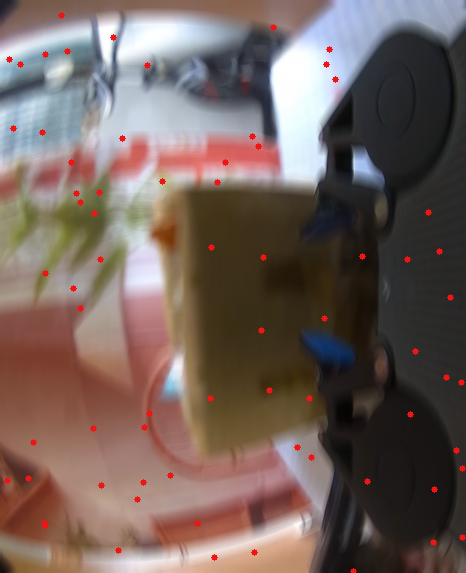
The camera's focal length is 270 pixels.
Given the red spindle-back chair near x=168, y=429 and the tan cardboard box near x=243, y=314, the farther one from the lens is the red spindle-back chair.
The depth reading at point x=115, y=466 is 508 mm.
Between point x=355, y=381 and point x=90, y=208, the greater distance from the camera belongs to point x=90, y=208.
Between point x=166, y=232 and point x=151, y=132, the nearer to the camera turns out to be point x=166, y=232.
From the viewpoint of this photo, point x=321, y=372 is 92 mm away.
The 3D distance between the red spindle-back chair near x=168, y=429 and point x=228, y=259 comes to 535 mm.
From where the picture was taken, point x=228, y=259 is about 197 mm away.
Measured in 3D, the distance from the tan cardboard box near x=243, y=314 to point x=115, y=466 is 604 mm.
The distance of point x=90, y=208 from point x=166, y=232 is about 383 mm.
